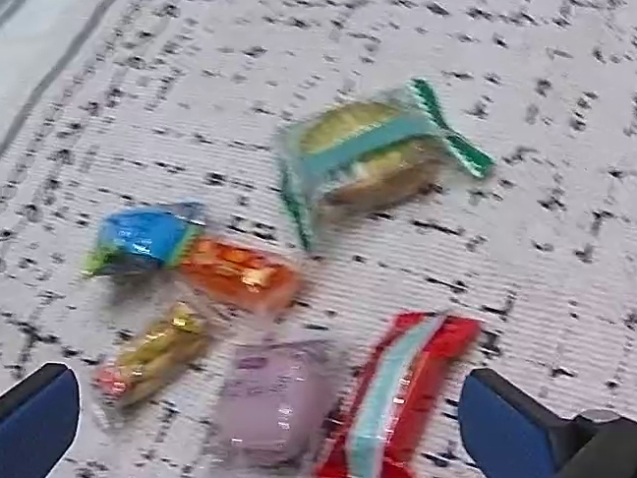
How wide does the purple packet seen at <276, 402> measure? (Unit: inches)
Maybe 1.5 inches.
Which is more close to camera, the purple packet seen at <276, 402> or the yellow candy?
It's the purple packet.
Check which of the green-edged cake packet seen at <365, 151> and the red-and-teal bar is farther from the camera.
It's the green-edged cake packet.
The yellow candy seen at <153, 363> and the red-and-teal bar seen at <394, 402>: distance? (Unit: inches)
About 3.8 inches, straight-line.
